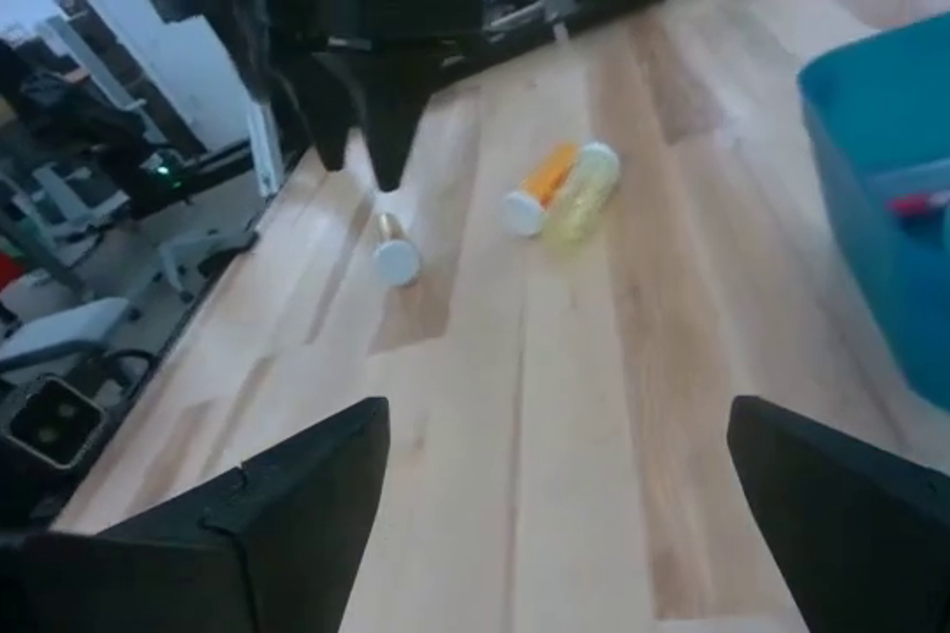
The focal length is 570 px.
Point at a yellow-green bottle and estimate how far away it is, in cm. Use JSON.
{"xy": [593, 178], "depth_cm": 31.4}
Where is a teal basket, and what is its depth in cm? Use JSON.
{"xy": [945, 88], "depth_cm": 20.4}
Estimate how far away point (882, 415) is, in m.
0.173
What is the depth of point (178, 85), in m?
3.263
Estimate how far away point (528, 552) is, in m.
0.188
